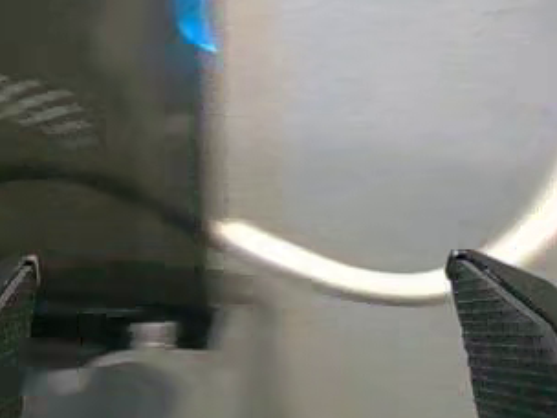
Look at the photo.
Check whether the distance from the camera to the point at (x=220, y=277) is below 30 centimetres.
no
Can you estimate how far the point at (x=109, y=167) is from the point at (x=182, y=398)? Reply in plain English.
About 14.1 centimetres, straight-line.
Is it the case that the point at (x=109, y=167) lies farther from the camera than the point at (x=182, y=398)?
yes
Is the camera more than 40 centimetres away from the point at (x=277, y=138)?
yes
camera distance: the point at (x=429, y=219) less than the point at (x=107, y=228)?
no
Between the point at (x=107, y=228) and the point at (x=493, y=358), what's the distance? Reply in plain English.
Straight line: 35.7 centimetres.
